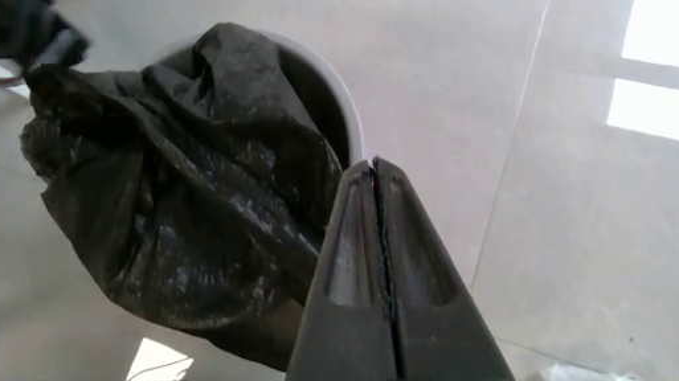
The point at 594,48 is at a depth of 21.7 in.
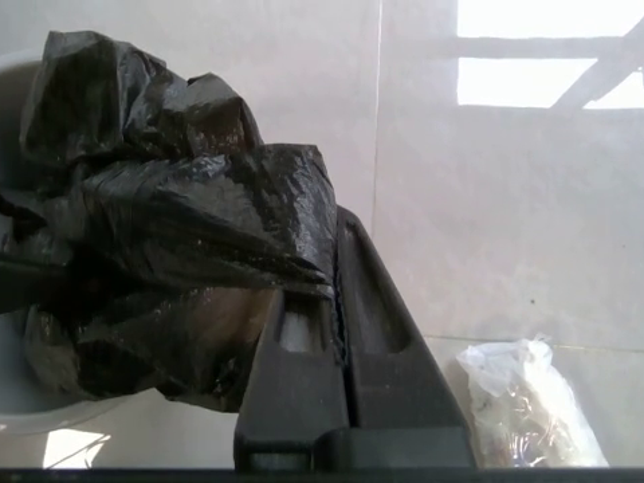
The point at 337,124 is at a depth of 20.8 in.
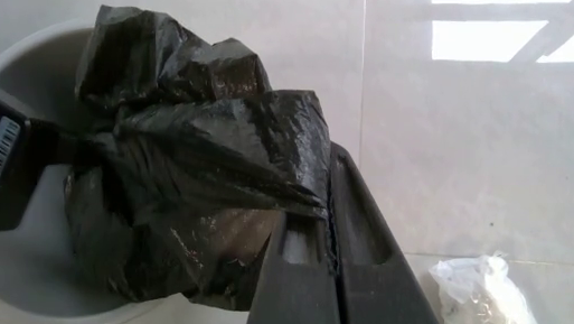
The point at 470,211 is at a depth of 18.6 in.
